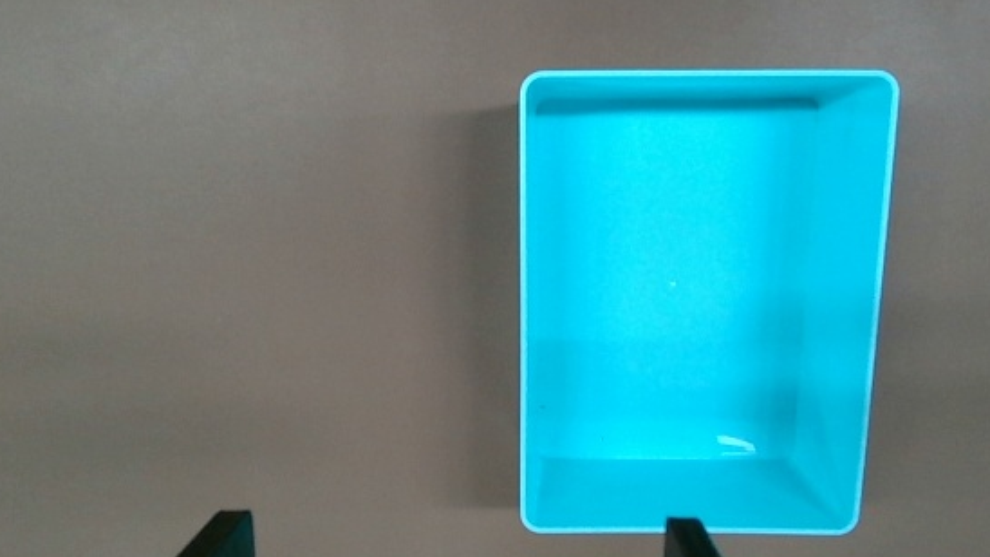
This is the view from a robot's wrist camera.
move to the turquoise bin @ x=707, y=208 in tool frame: right by 167 mm; up by 66 mm; forward by 391 mm
